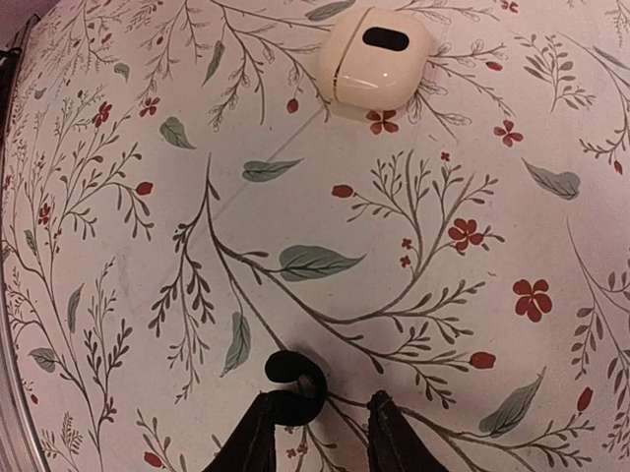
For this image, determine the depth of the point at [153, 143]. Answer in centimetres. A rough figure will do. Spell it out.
sixteen centimetres
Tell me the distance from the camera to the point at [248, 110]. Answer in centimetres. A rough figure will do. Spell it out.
fifteen centimetres
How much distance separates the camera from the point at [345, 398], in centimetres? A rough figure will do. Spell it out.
eleven centimetres
